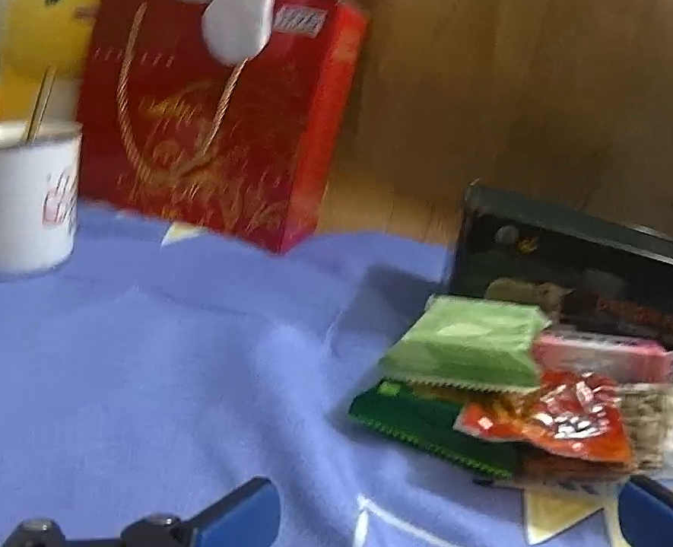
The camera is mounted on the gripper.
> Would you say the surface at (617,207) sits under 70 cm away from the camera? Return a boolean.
true
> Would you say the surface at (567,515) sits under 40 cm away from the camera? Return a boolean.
true
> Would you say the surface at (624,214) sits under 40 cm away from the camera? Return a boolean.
false
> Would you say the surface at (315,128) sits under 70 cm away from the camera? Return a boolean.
true
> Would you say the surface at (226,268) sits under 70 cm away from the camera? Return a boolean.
true
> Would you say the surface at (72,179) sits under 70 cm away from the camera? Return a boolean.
true
